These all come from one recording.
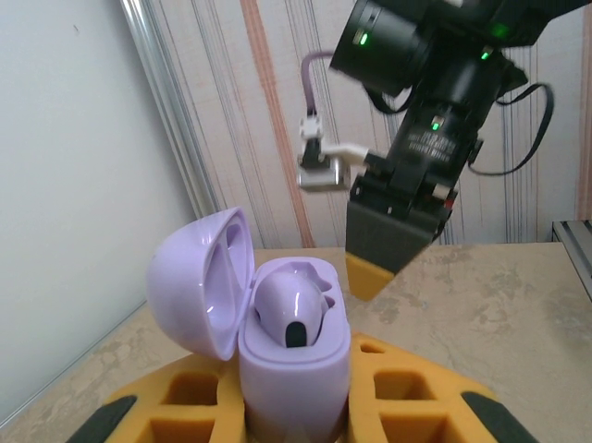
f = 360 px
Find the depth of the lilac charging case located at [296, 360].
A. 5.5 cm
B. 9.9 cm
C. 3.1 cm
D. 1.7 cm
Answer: A
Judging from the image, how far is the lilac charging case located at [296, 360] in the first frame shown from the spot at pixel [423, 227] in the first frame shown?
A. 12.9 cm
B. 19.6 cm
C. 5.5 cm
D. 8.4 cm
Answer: B
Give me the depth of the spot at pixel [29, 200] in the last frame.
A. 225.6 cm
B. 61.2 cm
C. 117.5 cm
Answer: B
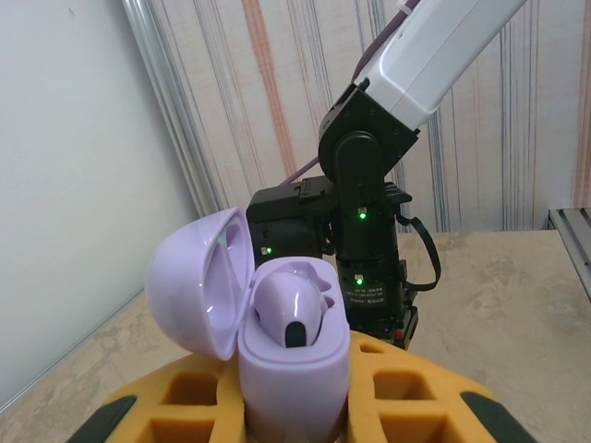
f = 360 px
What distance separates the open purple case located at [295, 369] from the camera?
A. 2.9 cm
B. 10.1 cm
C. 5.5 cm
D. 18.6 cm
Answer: C
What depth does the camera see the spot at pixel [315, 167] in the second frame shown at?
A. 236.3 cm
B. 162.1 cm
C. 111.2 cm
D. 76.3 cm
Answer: D
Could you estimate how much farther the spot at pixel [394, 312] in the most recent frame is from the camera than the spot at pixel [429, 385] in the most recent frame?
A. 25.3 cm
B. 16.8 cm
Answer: A
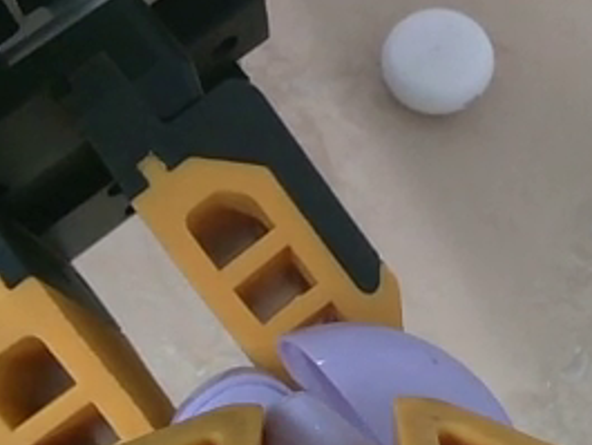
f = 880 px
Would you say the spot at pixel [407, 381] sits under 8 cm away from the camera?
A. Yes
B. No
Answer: B
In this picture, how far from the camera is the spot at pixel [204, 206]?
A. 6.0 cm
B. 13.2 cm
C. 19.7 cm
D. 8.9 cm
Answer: B
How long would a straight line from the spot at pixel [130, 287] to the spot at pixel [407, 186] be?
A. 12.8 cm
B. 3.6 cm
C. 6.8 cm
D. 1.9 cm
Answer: A
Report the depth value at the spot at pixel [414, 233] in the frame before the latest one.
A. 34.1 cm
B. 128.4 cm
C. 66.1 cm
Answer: C
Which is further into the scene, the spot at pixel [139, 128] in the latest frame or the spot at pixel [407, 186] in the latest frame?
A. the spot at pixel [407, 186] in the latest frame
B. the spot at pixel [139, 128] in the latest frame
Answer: A
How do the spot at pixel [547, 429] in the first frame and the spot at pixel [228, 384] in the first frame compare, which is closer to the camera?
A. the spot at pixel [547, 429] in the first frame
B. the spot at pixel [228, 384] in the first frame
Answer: B
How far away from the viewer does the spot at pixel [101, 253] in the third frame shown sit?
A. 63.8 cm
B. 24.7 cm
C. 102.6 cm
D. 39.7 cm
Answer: D
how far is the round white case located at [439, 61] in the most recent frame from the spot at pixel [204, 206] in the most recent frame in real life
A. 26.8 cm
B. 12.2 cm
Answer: A
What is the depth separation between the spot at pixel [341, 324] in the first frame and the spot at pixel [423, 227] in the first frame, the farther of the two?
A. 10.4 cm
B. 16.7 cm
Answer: B
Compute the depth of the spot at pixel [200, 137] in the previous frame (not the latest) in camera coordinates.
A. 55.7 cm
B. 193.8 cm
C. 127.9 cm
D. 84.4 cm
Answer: D
